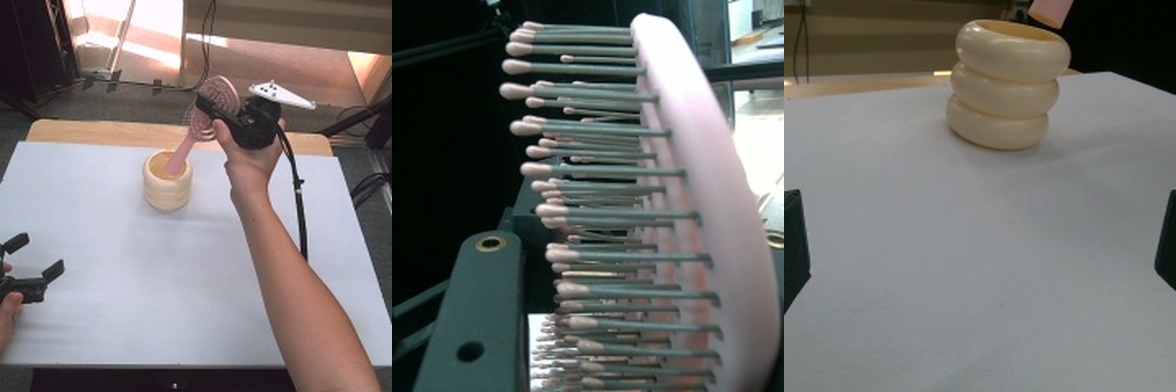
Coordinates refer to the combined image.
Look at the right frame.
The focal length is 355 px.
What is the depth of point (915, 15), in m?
1.503
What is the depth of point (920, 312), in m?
0.174
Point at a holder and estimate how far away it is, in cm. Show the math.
Position in the image: (1010, 83)
Endpoints: (950, 78), (1057, 93)
Apparent size = √((1057 − 950)² + (93 − 78)²) = 108 px
True size ≈ 9.6 cm
Depth = focal length × true size ÷ apparent size = 355 × 9.6 ÷ 108 = 31.6 cm
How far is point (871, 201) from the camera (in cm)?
24.2
